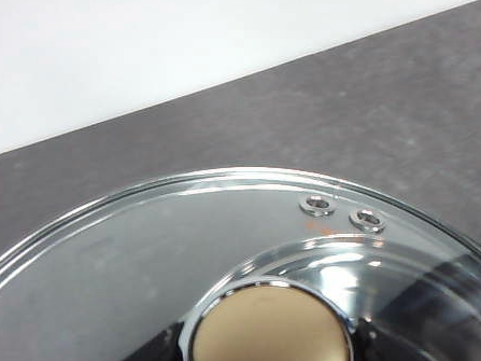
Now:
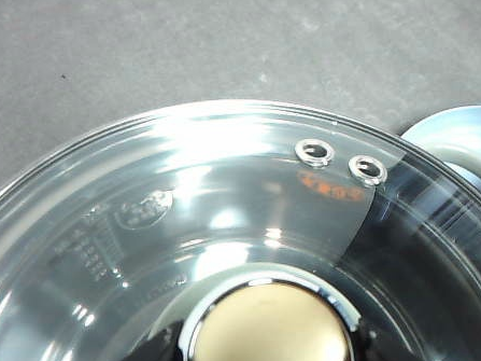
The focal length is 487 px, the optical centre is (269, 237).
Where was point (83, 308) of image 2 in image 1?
hidden
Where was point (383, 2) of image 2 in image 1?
[457, 171]
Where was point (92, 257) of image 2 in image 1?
hidden
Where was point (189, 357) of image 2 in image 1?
moved
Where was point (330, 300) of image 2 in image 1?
moved
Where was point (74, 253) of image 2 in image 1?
hidden
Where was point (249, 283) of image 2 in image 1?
moved
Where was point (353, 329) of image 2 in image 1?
on the gripper
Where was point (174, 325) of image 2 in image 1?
on the gripper
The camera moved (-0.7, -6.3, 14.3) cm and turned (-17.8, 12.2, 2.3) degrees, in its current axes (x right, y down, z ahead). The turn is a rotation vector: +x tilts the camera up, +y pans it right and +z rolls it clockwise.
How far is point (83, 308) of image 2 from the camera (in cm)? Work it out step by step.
Match in image 1: hidden, so can't triangulate
Depth ≈ 21.6 cm
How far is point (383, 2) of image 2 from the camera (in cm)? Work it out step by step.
Match in image 1: (457, 171)
Lens distortion: small
Without the rotation = (457, 171) rotated by (17.8, -12.2, -2.3) degrees = (351, 7)
Disparity in x = 351 − 383 = -32 px
Pixels from centre = 351 − 269 = 82 px
Depth = (focal length × move right − pixels from centre × move ahead) / disparity = (487 × (-0.7) − 82 × 14.3) / (-32) = (-340.9 − 1172.6) / (-32) = -1513.5 / (-32) = 47.3 cm
